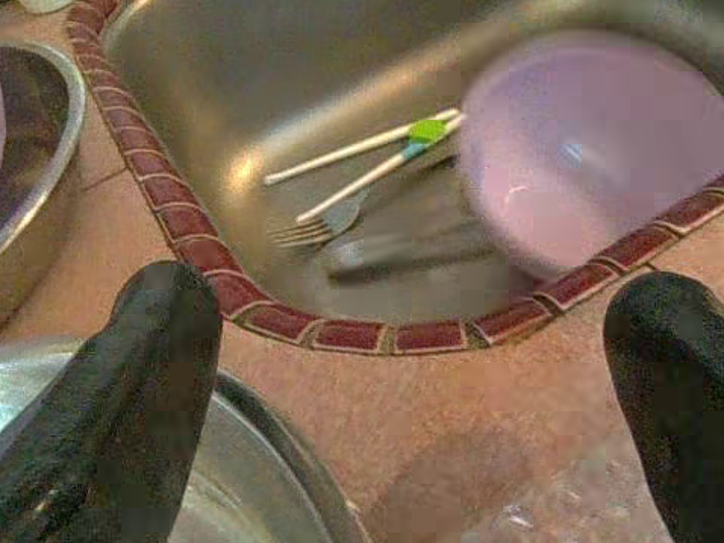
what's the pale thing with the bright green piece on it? a pair of joined chopsticks
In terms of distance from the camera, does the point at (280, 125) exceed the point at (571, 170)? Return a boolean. true
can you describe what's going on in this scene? the view looks down at a metal kitchen sink edged with dark red tiles, with a few utensils and a pinkish-purple bowl inside. metal cookware sits on the tan counter around it. two black gripper fingers reach in from the bottom corners.
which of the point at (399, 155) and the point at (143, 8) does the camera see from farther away point at (399, 155)
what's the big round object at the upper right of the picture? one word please bowl
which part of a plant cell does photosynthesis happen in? the chloroplast
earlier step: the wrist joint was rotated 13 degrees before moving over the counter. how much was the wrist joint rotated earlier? 13 degrees
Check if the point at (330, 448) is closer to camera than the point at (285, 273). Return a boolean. true
